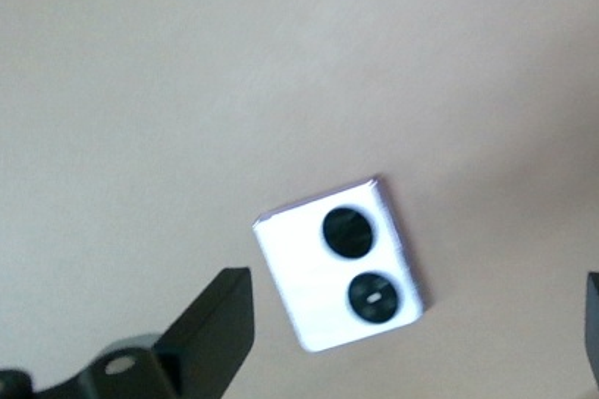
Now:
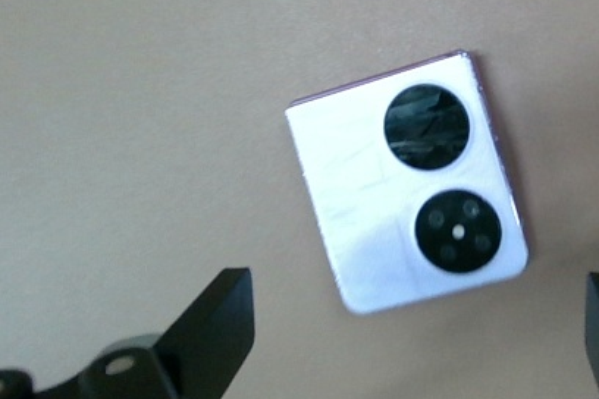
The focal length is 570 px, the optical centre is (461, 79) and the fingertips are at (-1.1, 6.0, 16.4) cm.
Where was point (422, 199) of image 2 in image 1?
[349, 278]
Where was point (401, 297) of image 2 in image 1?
[341, 340]
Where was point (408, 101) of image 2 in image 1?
[336, 216]
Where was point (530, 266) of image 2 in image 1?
[426, 311]
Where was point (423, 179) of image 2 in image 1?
[349, 265]
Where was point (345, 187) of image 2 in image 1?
[299, 271]
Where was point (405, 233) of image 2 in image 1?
[341, 300]
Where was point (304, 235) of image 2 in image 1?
[272, 303]
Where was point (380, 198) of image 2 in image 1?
[322, 278]
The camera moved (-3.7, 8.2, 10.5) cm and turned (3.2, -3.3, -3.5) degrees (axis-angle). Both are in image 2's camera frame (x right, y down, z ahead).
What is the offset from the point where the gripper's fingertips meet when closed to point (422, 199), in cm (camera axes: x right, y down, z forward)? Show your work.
Match in image 1: (349, 278)
Lens distortion: small
Without the rotation = (349, 278) rotated by (-3.2, 3.3, 3.5) degrees = (368, 306)
Shift in y = 306 - 199 = 107 px
Pixels from centre = 306 - 79 = 227 px
Depth = (focal length × move down - pixels from centre × move ahead) / shift = (570 × 8.2 - 227 × 10.5) / 107 = (4674 - 2383.5) / 107 = 2290.5 / 107 = 21.4 cm
Right of the camera = (x - centre x) × depth / focal length = (422 - 461) × 21.4 / 570 = -1.5 cm
Down from the camera = (y - centre y) × depth / focal length = (199 - 79) × 21.4 / 570 = 4.5 cm
Offset = (right, down, depth) - fingertips = (-1.5, 4.5, 21.4) - (-1.1, 6.0, 16.4) = (-0.4, -1.5, 5.0) cm
Between the fingers? no
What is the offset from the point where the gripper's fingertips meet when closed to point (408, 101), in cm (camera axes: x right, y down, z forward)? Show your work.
Match in image 1: (336, 216)
Lens distortion: small
Without the rotation = (336, 216) rotated by (-3.2, 3.3, 3.5) degrees = (359, 241)
Shift in y = 241 - 101 = 140 px
Pixels from centre = 241 - 79 = 162 px
Depth = (focal length × move down - pixels from centre × move ahead) / shift = (570 × 8.2 - 162 × 10.5) / 140 = (4674 - 1701) / 140 = 2973 / 140 = 21.2 cm
Right of the camera = (x - centre x) × depth / focal length = (408 - 461) × 21.2 / 570 = -2.0 cm
Down from the camera = (y - centre y) × depth / focal length = (101 - 79) × 21.2 / 570 = 0.8 cm
Offset = (right, down, depth) - fingertips = (-2.0, 0.8, 21.2) - (-1.1, 6.0, 16.4) = (-0.9, -5.2, 4.8) cm
Between the fingers? no
